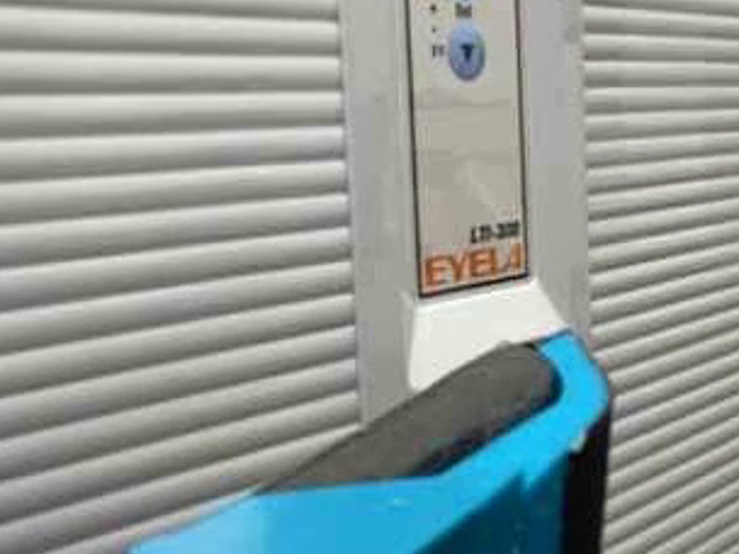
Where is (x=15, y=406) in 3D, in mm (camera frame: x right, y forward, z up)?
(-60, 188, -22)

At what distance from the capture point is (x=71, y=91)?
190mm

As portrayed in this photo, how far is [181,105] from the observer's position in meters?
0.203

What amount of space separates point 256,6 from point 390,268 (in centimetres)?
6.3

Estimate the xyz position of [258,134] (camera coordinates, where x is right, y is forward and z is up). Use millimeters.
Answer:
(-22, 214, 28)

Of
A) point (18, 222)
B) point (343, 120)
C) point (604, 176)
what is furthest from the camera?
point (604, 176)

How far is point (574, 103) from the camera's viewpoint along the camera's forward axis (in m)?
0.273

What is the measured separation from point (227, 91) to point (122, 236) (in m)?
0.035

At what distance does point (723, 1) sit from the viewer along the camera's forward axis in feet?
1.035

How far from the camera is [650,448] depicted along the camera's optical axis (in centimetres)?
30.8

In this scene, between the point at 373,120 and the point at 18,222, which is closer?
the point at 18,222

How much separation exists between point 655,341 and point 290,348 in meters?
0.126

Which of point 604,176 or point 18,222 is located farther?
point 604,176

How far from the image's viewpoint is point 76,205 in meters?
0.192

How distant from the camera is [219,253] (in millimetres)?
210

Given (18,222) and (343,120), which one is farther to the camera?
(343,120)

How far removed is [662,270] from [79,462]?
17.5cm

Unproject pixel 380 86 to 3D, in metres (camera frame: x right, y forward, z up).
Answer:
(0.002, 0.233, 0.041)

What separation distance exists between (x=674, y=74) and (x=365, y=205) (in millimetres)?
118

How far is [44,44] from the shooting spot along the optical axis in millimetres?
186

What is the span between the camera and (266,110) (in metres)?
0.214

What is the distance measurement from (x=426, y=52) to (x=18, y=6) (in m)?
0.093

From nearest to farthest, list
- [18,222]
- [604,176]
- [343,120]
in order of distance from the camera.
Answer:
[18,222], [343,120], [604,176]
